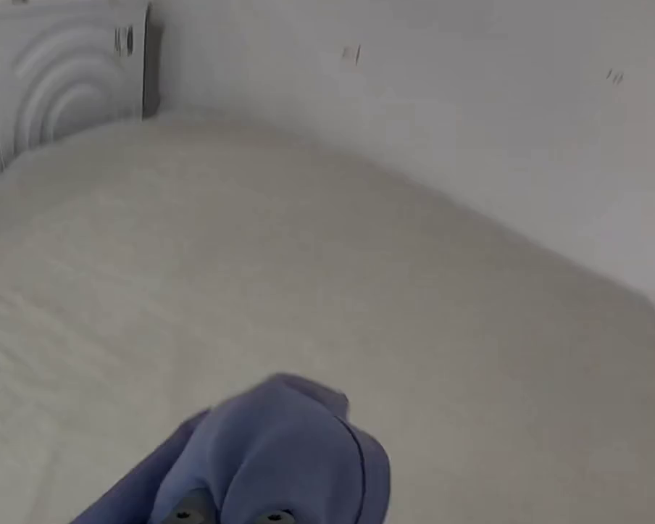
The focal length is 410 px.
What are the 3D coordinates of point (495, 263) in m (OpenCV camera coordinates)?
(0.385, -0.004, 0.902)

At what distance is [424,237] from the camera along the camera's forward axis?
2.927 ft

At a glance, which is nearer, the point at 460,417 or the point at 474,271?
the point at 460,417

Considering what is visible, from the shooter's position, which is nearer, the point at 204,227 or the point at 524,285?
the point at 204,227

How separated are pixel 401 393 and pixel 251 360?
0.188 meters

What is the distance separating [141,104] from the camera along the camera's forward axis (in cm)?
113.0

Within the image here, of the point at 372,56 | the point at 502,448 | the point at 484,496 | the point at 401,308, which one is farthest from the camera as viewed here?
the point at 372,56

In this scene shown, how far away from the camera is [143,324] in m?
0.458

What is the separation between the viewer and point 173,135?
3.374ft

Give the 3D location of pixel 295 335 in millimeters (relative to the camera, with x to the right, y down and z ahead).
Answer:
(-40, 94, 515)

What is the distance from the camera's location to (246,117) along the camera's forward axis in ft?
3.975

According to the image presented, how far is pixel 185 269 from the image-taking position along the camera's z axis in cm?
56.3

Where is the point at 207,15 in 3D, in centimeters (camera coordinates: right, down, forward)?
(-32.4, -77.6, 110.1)

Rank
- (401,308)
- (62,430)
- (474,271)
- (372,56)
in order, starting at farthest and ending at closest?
(372,56) → (474,271) → (401,308) → (62,430)

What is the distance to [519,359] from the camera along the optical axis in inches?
24.40

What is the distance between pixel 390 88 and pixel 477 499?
3.156 feet

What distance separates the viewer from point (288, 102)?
1.151 meters

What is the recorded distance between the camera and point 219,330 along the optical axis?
48.7 centimetres

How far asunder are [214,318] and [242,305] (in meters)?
0.049

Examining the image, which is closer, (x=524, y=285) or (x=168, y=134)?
(x=524, y=285)

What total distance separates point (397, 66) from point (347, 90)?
154mm

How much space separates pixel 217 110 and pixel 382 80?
0.532 meters

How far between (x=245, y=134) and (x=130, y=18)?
48.2cm
